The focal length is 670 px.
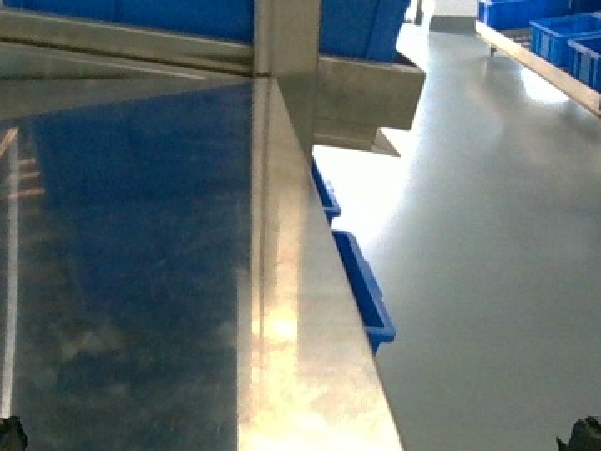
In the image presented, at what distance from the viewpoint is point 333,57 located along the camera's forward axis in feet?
2.571

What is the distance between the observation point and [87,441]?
227mm

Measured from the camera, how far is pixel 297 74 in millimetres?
715

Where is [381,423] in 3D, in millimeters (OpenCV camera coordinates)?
(30, 74, 247)

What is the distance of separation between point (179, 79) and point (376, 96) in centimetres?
23.2

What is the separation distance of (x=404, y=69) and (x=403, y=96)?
30 mm

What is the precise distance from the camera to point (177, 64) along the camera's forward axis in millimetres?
738

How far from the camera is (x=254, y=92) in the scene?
66.0 cm

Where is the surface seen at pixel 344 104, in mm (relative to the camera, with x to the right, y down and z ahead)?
(49, -139, 796)

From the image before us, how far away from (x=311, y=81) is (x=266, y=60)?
5.2 centimetres

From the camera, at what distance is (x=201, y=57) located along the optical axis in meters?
0.739

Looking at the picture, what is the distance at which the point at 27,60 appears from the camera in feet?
2.275

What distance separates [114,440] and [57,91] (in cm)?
50.3

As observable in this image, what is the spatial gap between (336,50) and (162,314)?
1.839 ft

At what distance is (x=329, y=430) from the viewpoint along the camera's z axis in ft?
0.792

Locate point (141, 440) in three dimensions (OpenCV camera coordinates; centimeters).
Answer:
(-5.7, 7.7, 23.0)

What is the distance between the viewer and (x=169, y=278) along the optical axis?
0.339 meters

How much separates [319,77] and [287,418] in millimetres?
585

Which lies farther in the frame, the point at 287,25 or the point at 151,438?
the point at 287,25
